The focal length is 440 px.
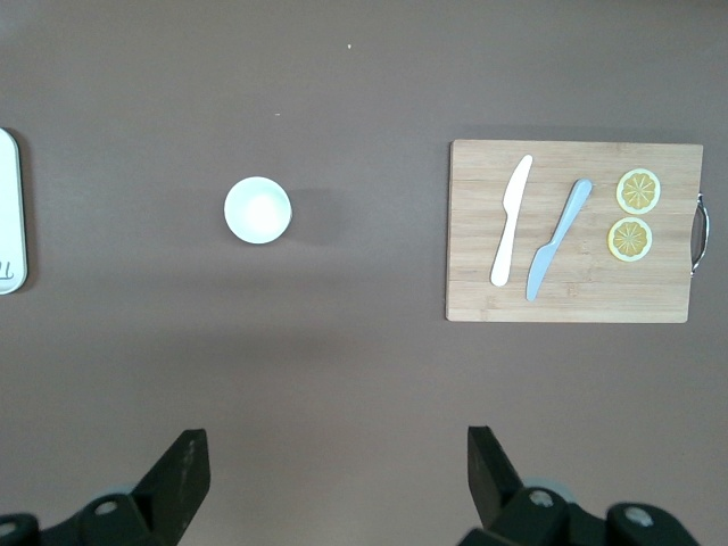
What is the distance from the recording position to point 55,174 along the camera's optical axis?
57.9cm

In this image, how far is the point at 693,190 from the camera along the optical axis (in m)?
0.577

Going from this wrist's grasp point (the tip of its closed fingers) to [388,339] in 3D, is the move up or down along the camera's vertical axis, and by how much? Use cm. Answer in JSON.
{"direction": "down", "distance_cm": 2.9}

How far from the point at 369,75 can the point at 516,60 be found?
0.635 ft

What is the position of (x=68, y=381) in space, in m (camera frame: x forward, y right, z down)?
(0.606, -0.414, 0.149)

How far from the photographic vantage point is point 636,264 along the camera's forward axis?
588mm

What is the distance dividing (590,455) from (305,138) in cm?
59.5

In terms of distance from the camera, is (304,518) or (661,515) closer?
(661,515)

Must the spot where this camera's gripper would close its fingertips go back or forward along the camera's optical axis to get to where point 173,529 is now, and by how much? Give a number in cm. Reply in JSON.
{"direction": "back", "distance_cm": 4.0}

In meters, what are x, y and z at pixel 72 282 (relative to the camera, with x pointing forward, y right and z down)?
(0.593, -0.400, 0.011)

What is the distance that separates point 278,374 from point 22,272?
1.213ft

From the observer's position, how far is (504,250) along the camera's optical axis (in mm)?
581

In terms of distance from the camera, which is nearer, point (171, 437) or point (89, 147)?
point (89, 147)

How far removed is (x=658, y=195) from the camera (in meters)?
0.578

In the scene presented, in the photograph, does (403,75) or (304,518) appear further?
(304,518)

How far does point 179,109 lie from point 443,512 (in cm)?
66.5

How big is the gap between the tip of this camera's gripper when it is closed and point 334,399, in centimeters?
46.4

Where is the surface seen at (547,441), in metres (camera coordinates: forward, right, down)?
(0.620, 0.257, 0.237)

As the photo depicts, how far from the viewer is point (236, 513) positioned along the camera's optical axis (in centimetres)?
62.7

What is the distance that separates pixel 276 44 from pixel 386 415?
517mm

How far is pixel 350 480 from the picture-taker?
0.624 metres

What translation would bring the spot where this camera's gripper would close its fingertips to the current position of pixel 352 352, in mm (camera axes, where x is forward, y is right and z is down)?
(442, -9, 46)

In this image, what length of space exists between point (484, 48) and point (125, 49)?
0.464 metres

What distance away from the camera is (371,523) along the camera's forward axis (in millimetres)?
630

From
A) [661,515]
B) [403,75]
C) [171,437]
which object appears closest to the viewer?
[661,515]

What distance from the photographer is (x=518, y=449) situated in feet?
2.038

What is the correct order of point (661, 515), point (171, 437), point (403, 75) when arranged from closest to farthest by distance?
point (661, 515) → point (403, 75) → point (171, 437)
